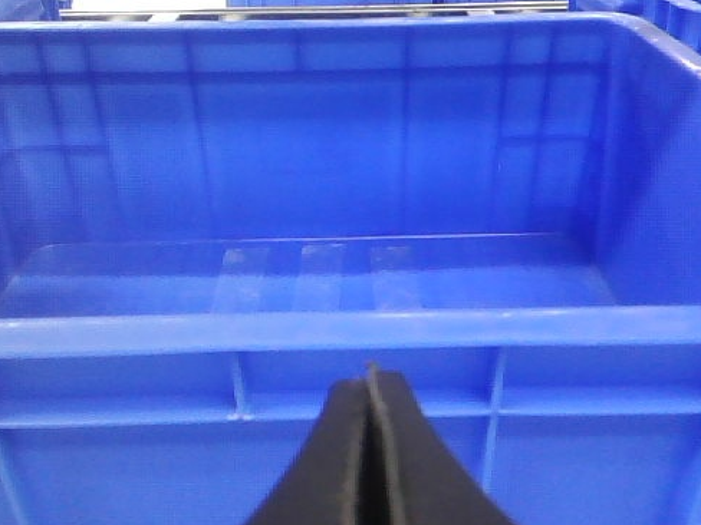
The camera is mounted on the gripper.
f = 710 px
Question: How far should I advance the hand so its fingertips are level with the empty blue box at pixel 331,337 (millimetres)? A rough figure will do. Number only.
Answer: 57

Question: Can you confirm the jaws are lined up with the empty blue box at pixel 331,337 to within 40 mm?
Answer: Yes

